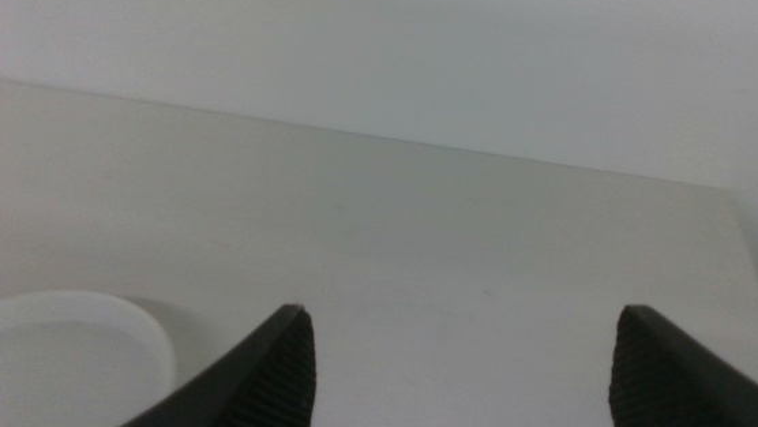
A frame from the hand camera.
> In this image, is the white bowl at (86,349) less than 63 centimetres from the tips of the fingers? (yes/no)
Yes
